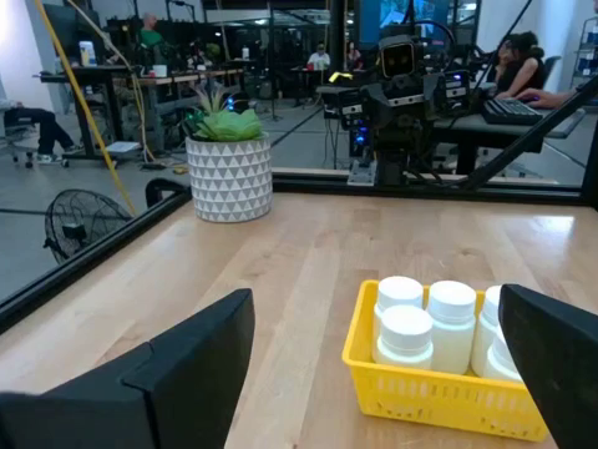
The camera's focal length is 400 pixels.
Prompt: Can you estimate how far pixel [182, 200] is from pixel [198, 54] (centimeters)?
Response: 395.5 centimetres

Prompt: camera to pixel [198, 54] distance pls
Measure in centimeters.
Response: 422.0 centimetres

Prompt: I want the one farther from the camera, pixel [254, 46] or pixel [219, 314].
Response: pixel [254, 46]

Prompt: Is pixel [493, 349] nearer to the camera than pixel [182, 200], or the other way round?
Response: pixel [493, 349]

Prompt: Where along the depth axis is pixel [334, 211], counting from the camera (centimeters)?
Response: 69.4 centimetres

